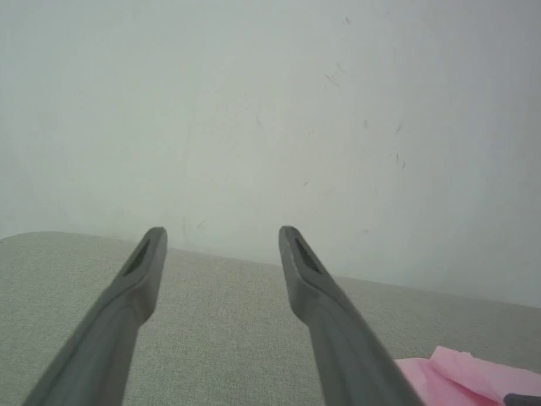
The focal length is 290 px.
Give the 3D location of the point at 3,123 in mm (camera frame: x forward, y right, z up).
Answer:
(505, -538, 161)

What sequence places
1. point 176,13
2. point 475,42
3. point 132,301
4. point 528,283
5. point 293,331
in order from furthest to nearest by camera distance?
1. point 528,283
2. point 475,42
3. point 176,13
4. point 293,331
5. point 132,301

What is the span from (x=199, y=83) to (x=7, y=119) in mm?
398

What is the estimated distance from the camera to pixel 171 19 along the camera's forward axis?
477mm

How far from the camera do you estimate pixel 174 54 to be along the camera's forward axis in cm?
49.7

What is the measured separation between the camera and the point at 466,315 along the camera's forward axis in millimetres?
475

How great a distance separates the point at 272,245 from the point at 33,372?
0.473 meters

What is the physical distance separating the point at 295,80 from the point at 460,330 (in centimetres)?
46.1

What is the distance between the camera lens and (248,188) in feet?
1.952

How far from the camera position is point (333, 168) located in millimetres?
595

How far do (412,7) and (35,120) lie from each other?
0.728m

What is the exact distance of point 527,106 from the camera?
0.582 m

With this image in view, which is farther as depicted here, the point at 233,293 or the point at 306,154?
the point at 306,154

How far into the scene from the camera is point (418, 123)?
577mm

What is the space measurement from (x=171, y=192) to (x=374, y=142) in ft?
1.367

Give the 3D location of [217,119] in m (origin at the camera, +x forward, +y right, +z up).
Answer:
(0.542, -0.103, 0.160)

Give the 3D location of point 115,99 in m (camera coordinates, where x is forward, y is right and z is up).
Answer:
(0.512, -0.295, 0.197)

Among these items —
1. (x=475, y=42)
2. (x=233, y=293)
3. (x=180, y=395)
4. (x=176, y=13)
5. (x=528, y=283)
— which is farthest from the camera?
(x=528, y=283)

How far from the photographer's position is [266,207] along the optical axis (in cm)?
61.3

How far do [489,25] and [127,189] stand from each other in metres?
0.740

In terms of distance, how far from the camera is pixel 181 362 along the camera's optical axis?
0.264m

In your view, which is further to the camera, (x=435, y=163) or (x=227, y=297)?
(x=435, y=163)

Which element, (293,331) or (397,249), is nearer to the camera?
(293,331)
